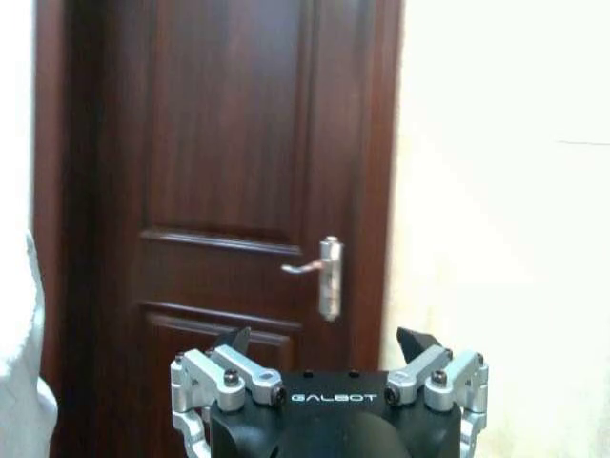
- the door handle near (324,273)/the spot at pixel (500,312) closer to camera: the spot at pixel (500,312)
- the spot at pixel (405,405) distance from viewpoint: 12.4 cm
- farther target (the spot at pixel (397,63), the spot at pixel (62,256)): the spot at pixel (62,256)
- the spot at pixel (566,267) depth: 54.9 cm
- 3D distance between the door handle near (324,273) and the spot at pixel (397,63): 36.0 cm
